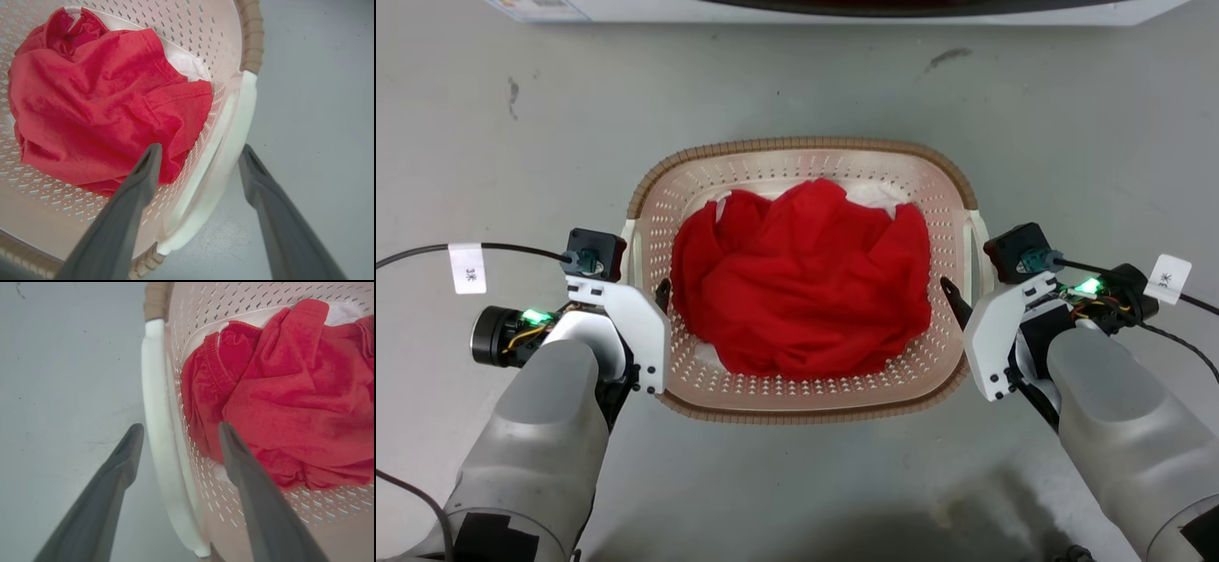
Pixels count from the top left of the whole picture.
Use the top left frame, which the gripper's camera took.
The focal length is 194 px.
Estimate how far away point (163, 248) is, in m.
0.104
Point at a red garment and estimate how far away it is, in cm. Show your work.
Location: (103, 109)
Edges: (73, 184), (131, 30)
Span in the image = √((131 - 73)² + (184 - 30)²) = 165 px
Real span ≈ 17.1 cm
Depth = focal length · real span / span in the image = 194 · 17.1 / 165 = 20.1 cm
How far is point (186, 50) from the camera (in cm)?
22.5
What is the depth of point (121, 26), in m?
0.234
